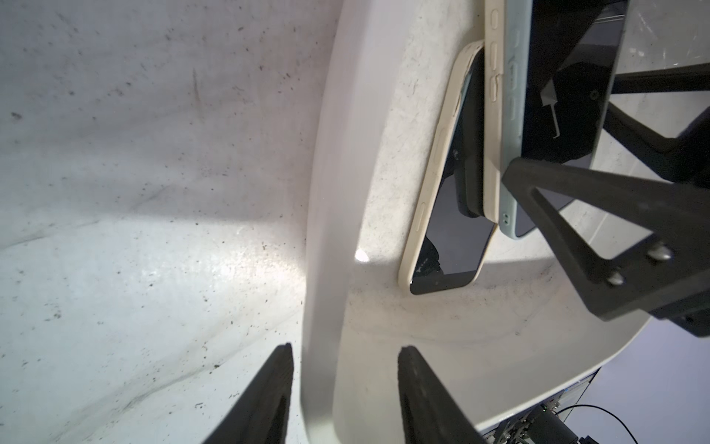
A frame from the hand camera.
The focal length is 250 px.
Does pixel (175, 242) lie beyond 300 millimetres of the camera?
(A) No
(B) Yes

A

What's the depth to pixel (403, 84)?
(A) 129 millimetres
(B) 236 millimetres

A

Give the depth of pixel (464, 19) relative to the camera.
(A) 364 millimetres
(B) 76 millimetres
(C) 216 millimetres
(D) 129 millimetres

D

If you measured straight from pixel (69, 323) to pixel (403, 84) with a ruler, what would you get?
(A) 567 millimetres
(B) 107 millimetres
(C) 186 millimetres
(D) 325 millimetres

C

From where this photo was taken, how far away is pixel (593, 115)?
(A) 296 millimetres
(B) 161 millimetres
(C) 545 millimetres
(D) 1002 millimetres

B

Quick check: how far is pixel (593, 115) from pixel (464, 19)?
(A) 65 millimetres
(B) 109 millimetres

B

